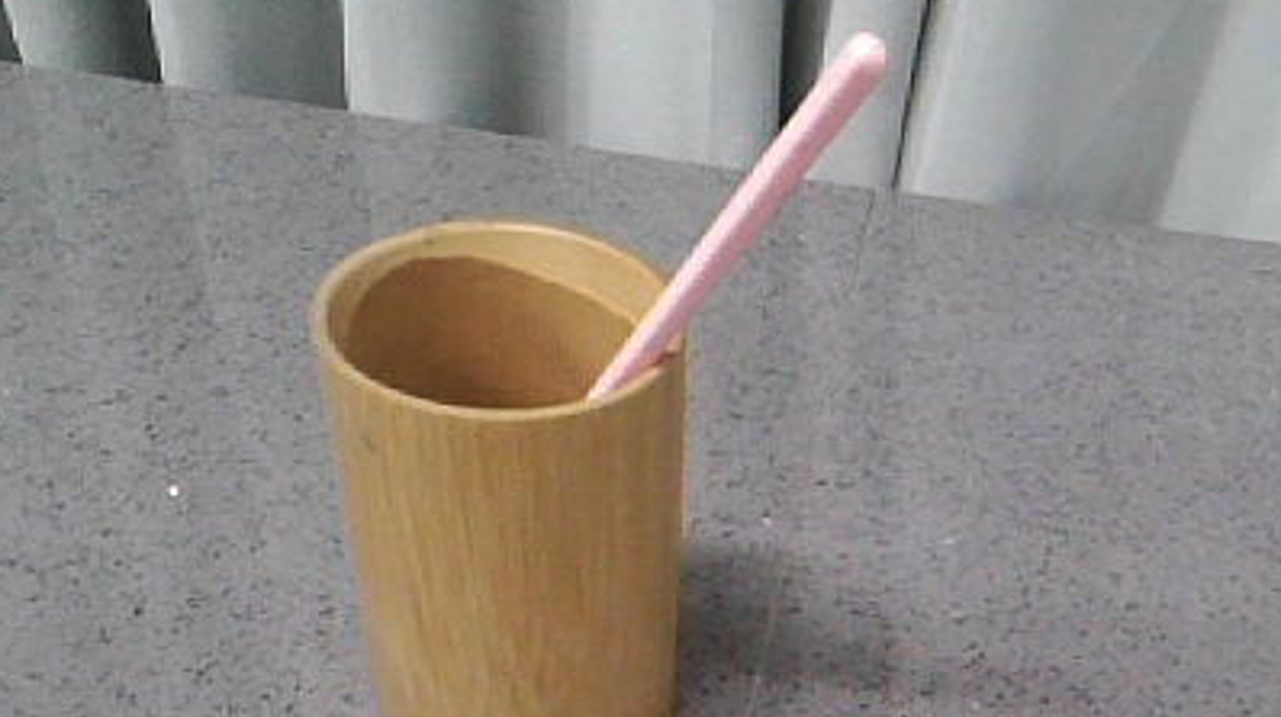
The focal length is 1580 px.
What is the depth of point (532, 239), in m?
0.378
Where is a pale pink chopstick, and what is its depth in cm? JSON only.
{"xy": [851, 75], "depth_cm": 27.4}
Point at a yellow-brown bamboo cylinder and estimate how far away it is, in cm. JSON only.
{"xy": [516, 509], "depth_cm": 33.5}
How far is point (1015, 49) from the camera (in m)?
0.641
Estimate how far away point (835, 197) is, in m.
0.670
